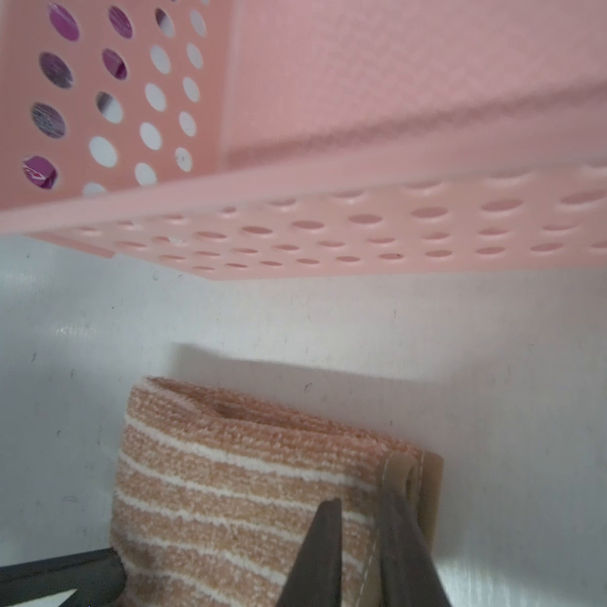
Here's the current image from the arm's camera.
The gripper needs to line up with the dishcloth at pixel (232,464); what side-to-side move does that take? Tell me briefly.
About 3.7 cm left, I think.
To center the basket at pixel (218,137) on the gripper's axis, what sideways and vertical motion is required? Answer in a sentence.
Adjust 5.6 cm left and 8.4 cm up.
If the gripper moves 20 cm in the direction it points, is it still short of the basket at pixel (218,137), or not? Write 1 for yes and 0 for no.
0
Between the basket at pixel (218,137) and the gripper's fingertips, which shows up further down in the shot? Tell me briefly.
In the shot, the gripper's fingertips appear further down.
